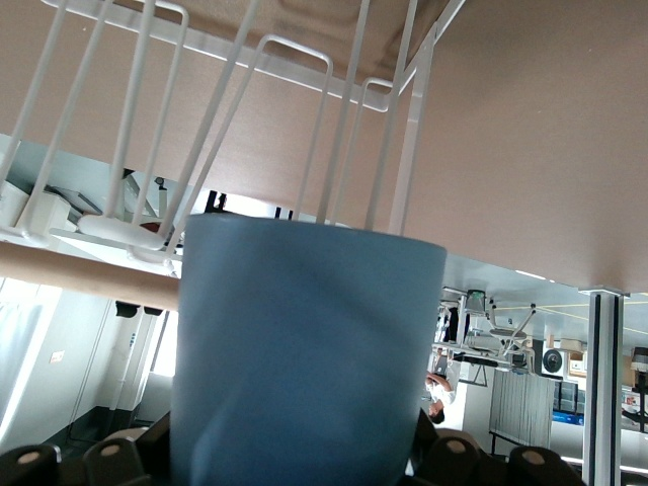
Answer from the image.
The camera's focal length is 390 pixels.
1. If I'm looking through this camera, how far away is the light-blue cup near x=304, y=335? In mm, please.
82 mm
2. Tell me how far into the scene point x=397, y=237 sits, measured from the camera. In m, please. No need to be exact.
0.09 m
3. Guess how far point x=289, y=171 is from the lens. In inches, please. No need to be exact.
17 in
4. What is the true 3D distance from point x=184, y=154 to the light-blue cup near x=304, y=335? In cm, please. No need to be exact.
41 cm
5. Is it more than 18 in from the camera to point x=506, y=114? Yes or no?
no
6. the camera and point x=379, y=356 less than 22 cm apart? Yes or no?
yes
